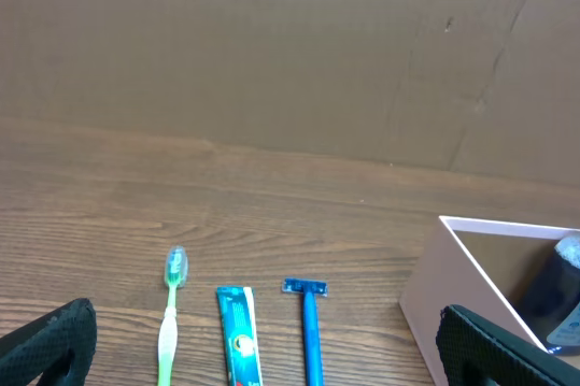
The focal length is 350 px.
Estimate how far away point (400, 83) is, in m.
0.562
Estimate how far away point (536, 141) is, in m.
0.619
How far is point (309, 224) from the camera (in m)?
0.433
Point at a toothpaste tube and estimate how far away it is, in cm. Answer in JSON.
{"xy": [237, 300], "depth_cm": 30.1}
